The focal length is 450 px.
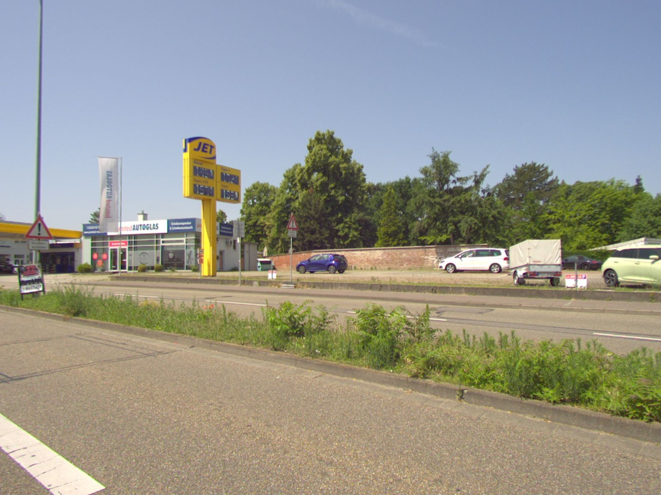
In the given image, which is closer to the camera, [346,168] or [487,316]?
[487,316]

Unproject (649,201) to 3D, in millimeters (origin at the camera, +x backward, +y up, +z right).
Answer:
(-62621, 6203, 44077)

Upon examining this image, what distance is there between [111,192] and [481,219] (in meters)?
30.6

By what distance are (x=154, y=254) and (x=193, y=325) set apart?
1354 inches

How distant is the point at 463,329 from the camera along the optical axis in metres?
9.03

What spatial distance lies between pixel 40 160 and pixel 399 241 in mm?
44614

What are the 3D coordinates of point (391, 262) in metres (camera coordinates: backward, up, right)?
(-43.66, -1.47, 5.94)

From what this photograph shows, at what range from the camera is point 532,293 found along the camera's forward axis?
15.0 metres

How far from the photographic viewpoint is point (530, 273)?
15.9m

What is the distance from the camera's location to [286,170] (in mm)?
75638

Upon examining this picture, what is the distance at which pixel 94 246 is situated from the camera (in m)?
43.9

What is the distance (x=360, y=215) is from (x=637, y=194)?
4988 cm

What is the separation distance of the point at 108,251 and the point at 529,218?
194 feet

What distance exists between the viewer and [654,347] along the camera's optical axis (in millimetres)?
7127

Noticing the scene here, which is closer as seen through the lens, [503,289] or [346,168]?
[503,289]

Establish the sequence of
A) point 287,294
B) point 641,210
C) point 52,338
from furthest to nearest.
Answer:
point 641,210 > point 287,294 > point 52,338

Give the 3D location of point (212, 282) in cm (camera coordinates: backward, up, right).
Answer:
(-2457, -188, -652)

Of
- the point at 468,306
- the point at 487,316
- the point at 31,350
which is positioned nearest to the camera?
the point at 31,350

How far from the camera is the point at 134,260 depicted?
136 feet

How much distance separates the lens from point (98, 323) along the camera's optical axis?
392 inches

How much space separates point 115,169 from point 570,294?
27.9 m

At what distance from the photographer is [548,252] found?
16.1m

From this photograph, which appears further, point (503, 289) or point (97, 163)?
point (97, 163)
